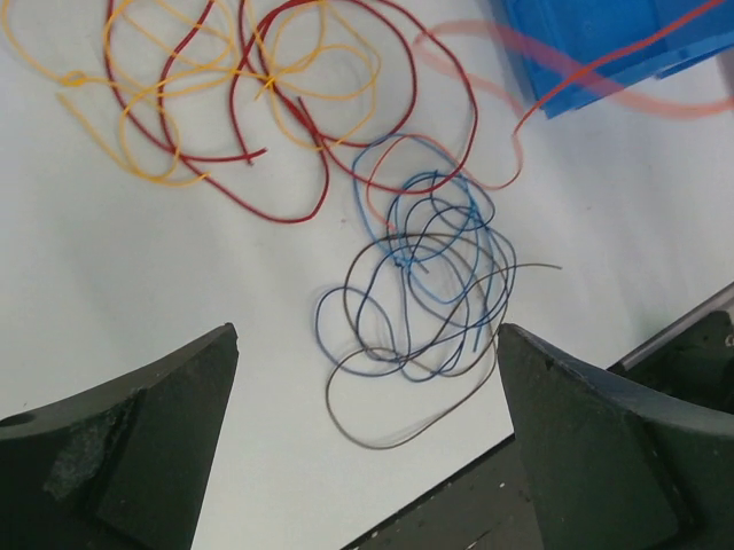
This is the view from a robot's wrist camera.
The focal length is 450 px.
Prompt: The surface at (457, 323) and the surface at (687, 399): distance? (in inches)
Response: 10.6

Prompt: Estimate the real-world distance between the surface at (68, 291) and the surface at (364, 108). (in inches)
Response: 10.4

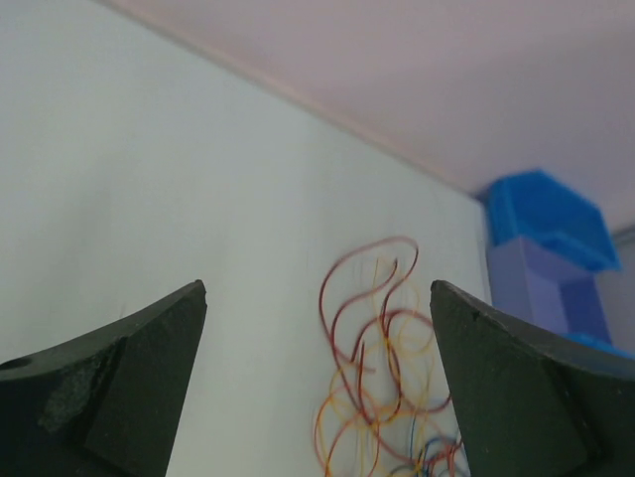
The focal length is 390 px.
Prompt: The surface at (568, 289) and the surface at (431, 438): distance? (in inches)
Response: 19.2

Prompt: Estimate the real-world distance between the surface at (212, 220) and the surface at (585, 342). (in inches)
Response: 21.9

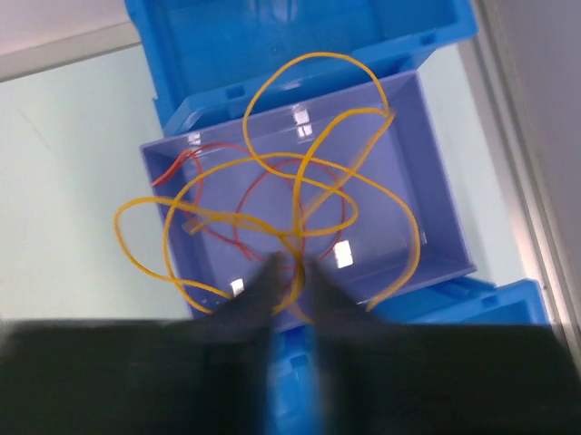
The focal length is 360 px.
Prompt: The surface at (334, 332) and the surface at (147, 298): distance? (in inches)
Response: 12.3

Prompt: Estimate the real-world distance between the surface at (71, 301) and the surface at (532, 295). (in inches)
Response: 15.3

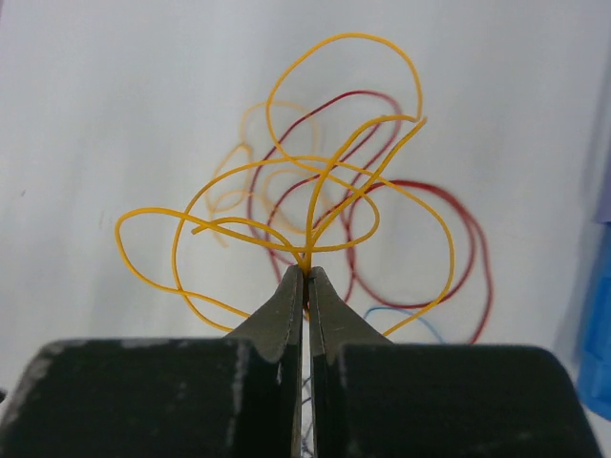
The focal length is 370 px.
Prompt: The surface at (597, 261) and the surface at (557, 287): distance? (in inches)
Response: 1.7

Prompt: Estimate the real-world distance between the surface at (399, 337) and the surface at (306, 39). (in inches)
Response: 13.5

